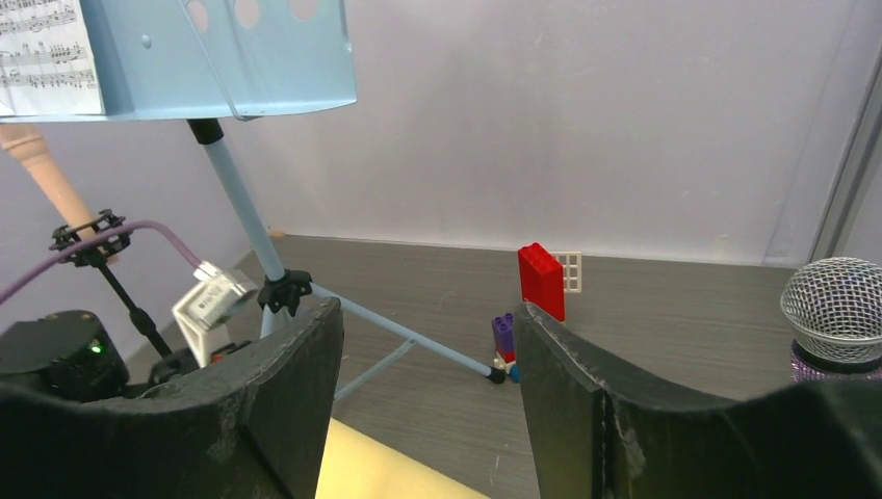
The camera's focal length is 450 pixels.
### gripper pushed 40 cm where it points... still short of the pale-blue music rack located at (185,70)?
No.

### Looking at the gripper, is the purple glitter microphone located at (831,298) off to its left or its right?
For the purple glitter microphone located at (831,298), it's right.

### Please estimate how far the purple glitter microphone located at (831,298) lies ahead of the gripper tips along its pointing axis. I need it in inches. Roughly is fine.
Approx. 2 in.

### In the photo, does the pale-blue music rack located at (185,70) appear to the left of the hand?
Yes.

